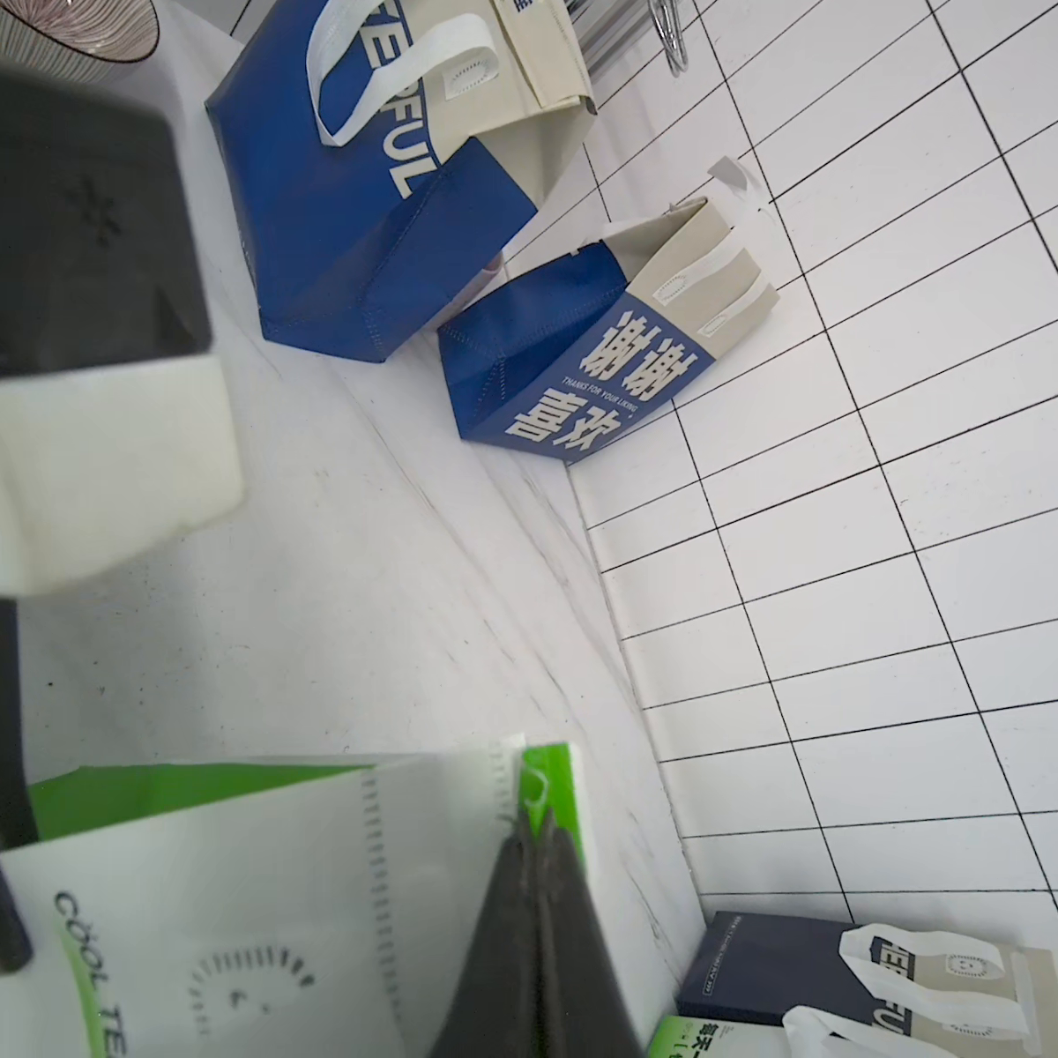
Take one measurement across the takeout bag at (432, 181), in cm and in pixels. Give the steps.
Actual size ~ 22.8 cm
Edges: (229, 181), (556, 181)
Apparent size = 556 - 229 = 327 px
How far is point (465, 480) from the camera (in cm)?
55.1
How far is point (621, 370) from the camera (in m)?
0.56
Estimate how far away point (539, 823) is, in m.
0.09
